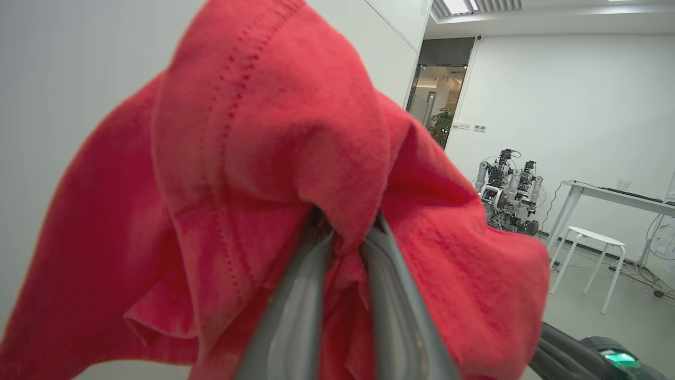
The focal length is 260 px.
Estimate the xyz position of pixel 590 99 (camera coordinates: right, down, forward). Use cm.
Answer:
(290.8, -94.5, 282.7)

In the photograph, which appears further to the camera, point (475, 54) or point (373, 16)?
point (475, 54)

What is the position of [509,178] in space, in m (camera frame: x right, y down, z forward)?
(1.746, -0.031, 2.578)

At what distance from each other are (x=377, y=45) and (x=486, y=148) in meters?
3.06

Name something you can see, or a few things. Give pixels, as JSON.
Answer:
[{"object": "white table", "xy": [595, 192]}, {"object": "white stool", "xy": [596, 236]}]

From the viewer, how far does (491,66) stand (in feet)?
11.92

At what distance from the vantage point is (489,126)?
3.57 m

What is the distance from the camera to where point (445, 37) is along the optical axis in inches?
162.84

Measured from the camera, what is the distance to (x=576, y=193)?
203.6 cm

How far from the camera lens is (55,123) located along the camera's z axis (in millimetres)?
486

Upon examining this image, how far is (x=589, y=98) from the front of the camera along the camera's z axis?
9.278 ft

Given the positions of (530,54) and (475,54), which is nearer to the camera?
(530,54)

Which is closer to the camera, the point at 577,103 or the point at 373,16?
the point at 373,16

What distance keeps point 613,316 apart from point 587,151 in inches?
86.91

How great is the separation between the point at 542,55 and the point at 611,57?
2.313 feet

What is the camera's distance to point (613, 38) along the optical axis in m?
2.71

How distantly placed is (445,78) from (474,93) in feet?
2.41

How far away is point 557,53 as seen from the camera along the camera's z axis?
10.108 ft
